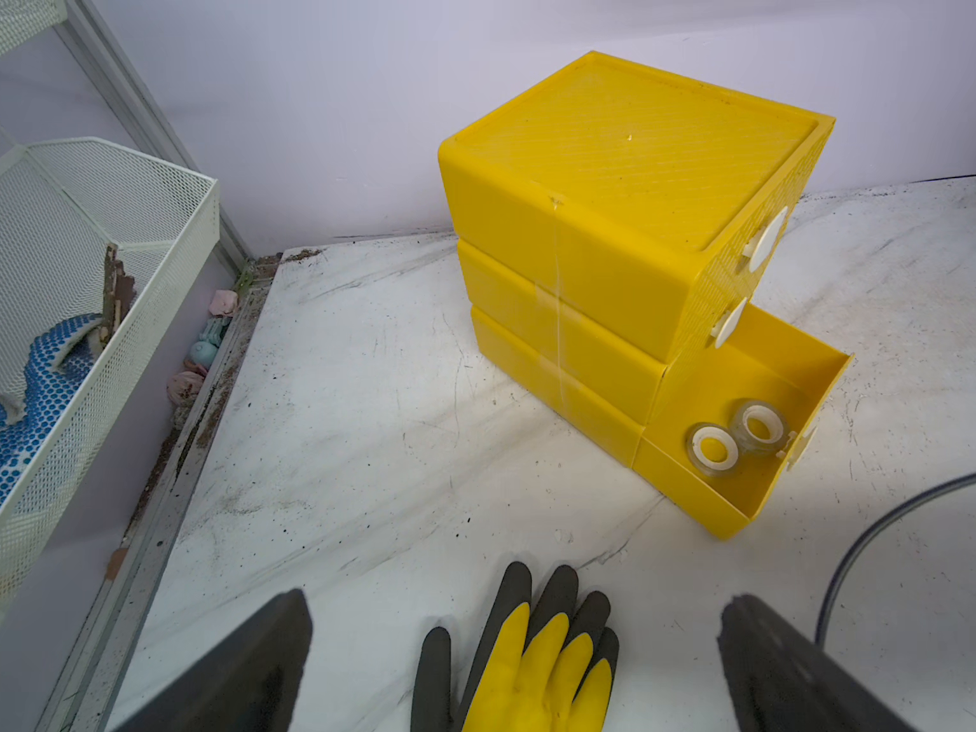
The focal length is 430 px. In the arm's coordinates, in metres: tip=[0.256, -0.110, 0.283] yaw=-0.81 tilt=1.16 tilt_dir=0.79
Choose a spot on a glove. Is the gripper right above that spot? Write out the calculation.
Glove: pixel (524, 719)
Spot straight below the gripper: (539, 709)
Offset right in the image ≈ -0.010 m
Offset up in the image ≈ -0.004 m
Image right, in the arm's axes = (cos(yaw), sin(yaw)) = (cos(-0.81), sin(-0.81)) = (0.689, -0.724)
Image up, in the arm's axes = (-sin(yaw), cos(yaw)) = (0.724, 0.689)
Move = offset right · image right + offset up · image up = -0.010 · (0.689, -0.724) + (-0.004) · (0.724, 0.689) = (-0.010, 0.004) m
Target = tip + move = (0.256, -0.110) + (-0.010, 0.004) = (0.246, -0.106) m
Length of the move = √((-0.010)² + 0.004²) = 0.011 m
Lined up (within 0.02 m)? 0.011 < 0.02, so yes
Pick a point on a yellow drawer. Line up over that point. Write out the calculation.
Yellow drawer: pixel (625, 179)
Spot straight below the gripper: (539, 709)
Offset right in the image ≈ 0.064 m
Offset up in the image ≈ 0.239 m
Image right, in the arm's axes = (cos(yaw), sin(yaw)) = (cos(-0.81), sin(-0.81)) = (0.689, -0.724)
Image up, in the arm's axes = (-sin(yaw), cos(yaw)) = (0.724, 0.689)
Move = offset right · image right + offset up · image up = 0.064 · (0.689, -0.724) + 0.239 · (0.724, 0.689) = (0.217, 0.118) m
Target = tip + move = (0.256, -0.110) + (0.217, 0.118) = (0.473, 0.008) m
Length of the move = √(0.217² + 0.118²) = 0.247 m
Lined up already (within 0.02 m)? 0.247 ≥ 0.02, so no
